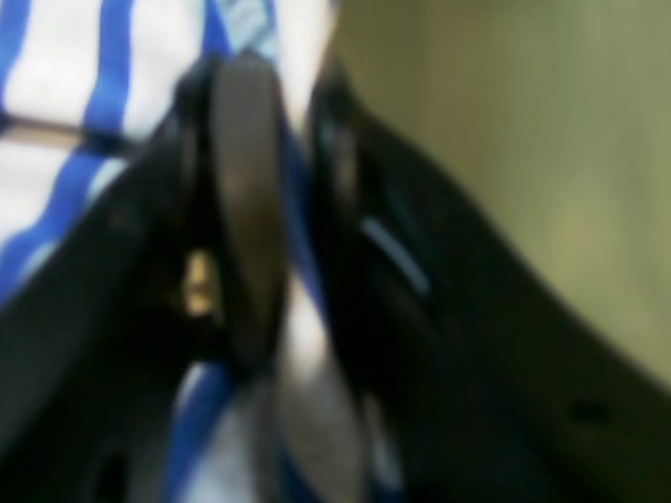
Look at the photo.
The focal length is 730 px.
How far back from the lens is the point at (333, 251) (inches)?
3.8 in.
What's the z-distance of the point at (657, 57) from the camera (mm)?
110 mm.
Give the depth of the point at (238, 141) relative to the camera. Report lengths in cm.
9.7 cm.
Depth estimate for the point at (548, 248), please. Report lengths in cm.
11.0 cm.
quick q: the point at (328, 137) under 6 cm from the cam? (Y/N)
N.
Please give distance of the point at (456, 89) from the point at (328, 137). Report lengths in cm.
2.9 cm.
